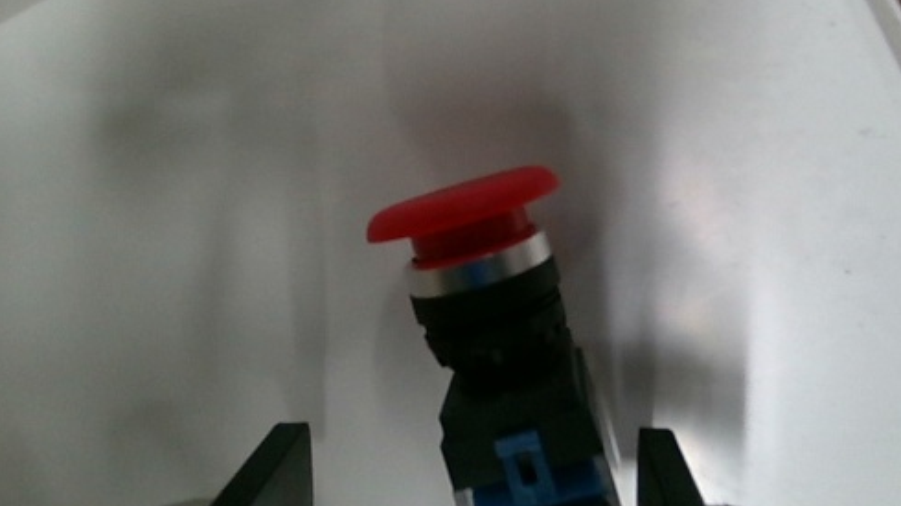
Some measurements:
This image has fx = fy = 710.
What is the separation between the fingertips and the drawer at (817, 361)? The gap is 8.1 cm.
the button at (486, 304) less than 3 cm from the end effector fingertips No.
